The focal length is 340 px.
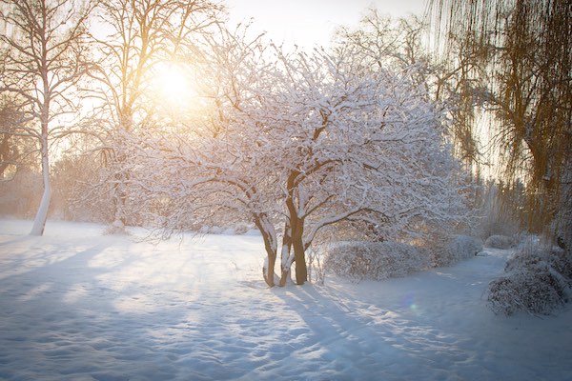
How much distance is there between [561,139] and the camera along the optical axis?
2750mm

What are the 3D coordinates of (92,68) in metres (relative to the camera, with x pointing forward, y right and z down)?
(16.19, -9.22, -5.85)

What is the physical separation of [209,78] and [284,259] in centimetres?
448

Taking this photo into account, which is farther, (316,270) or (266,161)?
(316,270)

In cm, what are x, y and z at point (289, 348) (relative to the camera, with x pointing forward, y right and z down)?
(457, 4, 212)

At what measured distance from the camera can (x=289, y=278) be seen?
856cm

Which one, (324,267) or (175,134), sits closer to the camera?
(175,134)

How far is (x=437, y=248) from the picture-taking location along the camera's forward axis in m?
12.0

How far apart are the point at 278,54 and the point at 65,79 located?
508 inches

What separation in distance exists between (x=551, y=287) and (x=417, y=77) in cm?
919

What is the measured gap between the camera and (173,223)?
7160mm

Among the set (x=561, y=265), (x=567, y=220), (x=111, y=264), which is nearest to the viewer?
(x=567, y=220)

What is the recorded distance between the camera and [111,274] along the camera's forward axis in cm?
879

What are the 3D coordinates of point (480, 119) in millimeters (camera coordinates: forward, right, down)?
(3357, 1921, -703)

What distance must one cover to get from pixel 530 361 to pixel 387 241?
6066 millimetres

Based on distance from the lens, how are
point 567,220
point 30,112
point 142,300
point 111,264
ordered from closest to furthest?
point 567,220, point 142,300, point 111,264, point 30,112

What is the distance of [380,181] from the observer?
22.5 ft

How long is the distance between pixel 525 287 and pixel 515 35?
16.7 feet

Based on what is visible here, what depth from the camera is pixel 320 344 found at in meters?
4.74

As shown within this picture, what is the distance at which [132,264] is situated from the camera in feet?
35.2

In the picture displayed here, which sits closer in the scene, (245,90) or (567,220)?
(567,220)

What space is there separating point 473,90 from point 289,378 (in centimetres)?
342

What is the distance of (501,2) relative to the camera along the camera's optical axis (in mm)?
2535
